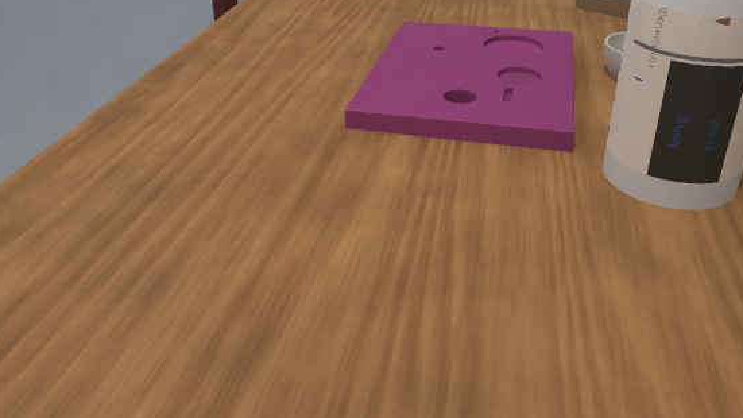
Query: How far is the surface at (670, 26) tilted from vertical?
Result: 0°
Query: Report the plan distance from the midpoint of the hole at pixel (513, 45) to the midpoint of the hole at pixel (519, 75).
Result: 59 millimetres
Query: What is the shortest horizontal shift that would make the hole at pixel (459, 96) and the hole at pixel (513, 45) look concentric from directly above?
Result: 105 millimetres
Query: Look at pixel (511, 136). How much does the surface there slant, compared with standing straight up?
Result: 0°
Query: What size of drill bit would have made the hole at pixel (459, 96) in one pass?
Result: 21 millimetres
